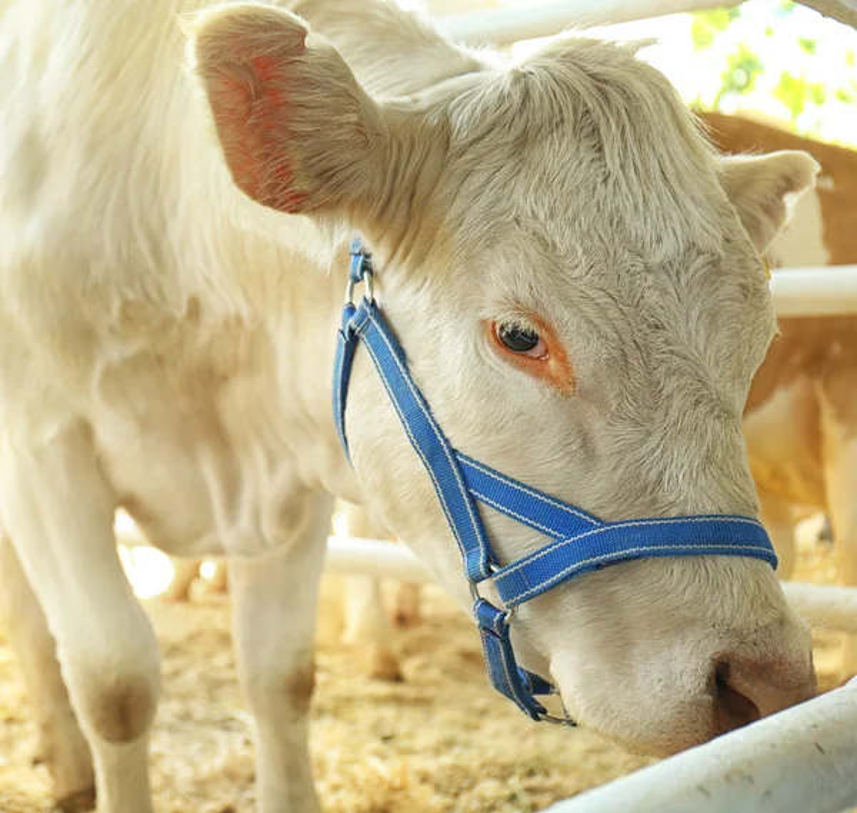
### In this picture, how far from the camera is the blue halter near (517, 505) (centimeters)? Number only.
122

